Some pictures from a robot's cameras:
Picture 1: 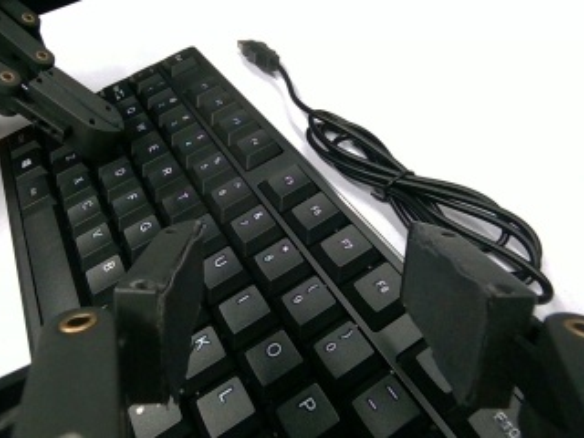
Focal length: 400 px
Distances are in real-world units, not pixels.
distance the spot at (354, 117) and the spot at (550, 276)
approximately 11.6 cm

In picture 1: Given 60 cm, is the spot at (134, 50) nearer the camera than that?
yes

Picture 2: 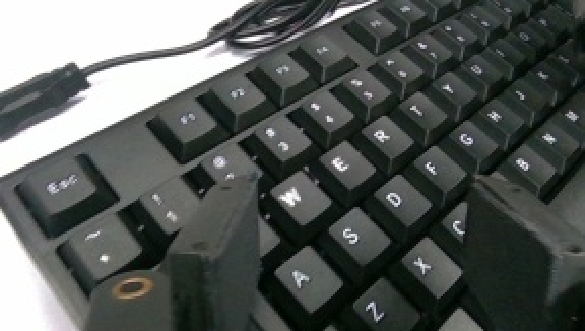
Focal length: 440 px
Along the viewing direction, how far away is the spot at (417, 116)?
approximately 14.9 cm

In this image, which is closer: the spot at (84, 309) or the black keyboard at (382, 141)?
the spot at (84, 309)

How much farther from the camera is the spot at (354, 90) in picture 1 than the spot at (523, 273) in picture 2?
15.4 cm

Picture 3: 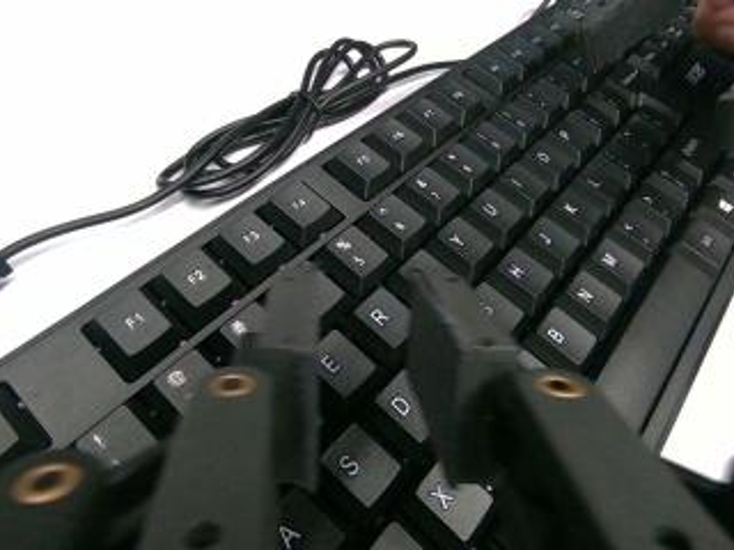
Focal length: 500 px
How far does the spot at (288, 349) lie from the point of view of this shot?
approximately 7.2 cm

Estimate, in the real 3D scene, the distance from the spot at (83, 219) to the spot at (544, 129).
approximately 16.9 cm

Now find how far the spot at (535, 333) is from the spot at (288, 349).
approximately 9.0 cm

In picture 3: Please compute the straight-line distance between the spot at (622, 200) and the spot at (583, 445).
approximately 15.4 cm

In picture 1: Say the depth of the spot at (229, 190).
approximately 16.2 cm

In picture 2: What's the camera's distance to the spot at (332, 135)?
approximately 14.1 cm

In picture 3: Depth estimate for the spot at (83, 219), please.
approximately 14.0 cm

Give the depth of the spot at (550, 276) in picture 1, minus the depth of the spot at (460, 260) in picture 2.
2.8 cm

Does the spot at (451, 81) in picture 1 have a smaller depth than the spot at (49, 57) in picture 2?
no

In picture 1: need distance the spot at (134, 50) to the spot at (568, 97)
approximately 27.1 cm

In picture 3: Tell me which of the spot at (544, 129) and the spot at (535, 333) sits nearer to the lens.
the spot at (535, 333)

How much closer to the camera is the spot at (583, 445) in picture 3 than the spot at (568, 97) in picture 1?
14.7 cm

